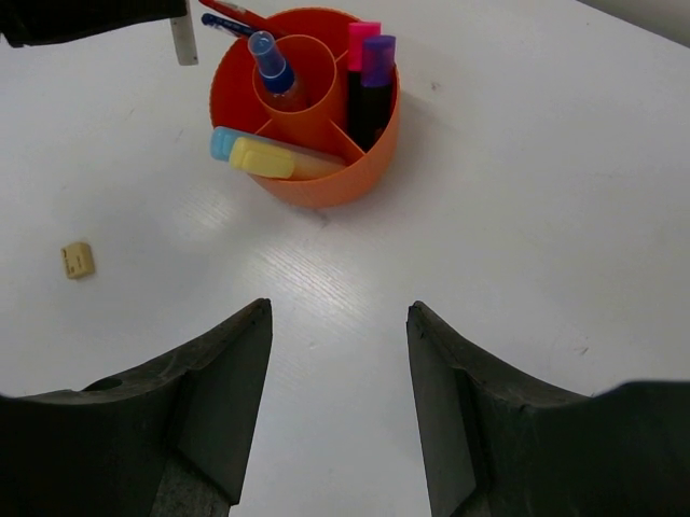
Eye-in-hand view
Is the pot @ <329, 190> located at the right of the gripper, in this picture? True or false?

False

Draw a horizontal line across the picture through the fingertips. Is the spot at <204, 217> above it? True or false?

True

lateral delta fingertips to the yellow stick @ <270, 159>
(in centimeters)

left 5.5

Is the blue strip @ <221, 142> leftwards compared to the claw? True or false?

True

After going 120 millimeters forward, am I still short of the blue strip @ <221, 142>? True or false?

True

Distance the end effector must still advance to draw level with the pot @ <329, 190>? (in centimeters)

17.0

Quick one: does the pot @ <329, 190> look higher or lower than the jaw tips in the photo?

Higher

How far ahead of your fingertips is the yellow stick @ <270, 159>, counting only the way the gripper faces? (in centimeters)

16.1

